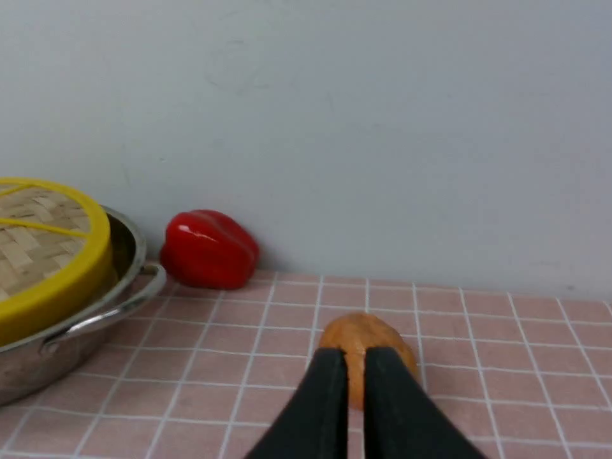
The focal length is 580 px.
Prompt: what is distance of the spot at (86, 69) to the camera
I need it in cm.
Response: Roughly 56.6 centimetres from the viewpoint.

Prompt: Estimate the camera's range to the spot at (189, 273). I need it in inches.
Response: Around 22.8 inches.

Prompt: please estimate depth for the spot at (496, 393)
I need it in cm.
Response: Looks like 45.3 centimetres.

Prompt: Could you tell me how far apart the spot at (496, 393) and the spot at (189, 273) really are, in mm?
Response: Around 308 millimetres.

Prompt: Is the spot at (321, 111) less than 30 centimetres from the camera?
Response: no

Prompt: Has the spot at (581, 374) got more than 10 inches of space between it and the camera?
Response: yes

